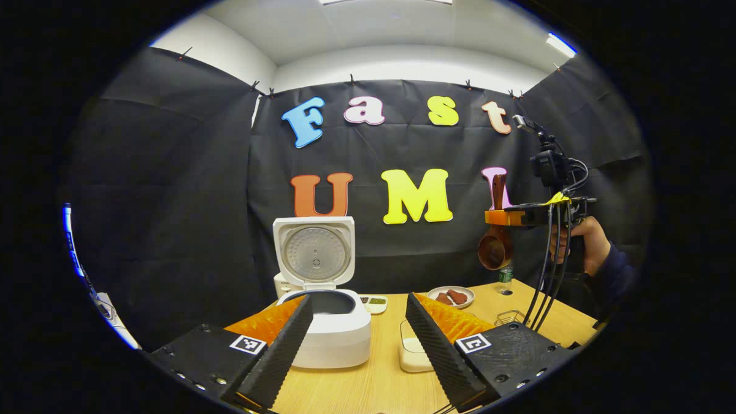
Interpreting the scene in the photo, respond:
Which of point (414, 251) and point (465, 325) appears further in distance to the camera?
point (414, 251)

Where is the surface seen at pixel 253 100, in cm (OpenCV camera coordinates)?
(-68.9, -73.8, 86.5)

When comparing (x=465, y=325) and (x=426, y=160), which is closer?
(x=465, y=325)

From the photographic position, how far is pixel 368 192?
88.4 centimetres

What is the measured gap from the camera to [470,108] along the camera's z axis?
2.876 ft

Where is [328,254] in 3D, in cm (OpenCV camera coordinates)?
(-10.7, 14.5, 51.0)

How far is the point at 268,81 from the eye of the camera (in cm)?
100.6

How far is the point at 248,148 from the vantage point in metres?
0.86

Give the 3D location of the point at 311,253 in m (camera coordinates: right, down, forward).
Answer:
(-0.152, 0.143, 0.501)

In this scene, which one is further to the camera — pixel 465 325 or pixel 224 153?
pixel 224 153

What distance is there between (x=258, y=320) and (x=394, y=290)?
0.84 m

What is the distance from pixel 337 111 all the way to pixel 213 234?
91.9cm

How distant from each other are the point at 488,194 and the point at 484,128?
16.69 inches

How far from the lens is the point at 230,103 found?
28.23 inches

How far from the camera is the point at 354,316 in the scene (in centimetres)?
31.1

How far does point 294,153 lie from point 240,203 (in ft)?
1.31

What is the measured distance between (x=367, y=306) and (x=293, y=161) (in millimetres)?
820

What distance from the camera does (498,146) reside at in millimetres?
850

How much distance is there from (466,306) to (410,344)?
0.30 metres

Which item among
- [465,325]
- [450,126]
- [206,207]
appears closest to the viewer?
[465,325]

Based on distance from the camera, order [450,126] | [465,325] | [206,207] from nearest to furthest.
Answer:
[465,325]
[206,207]
[450,126]

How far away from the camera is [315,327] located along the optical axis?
0.27 meters

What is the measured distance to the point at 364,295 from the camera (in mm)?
719
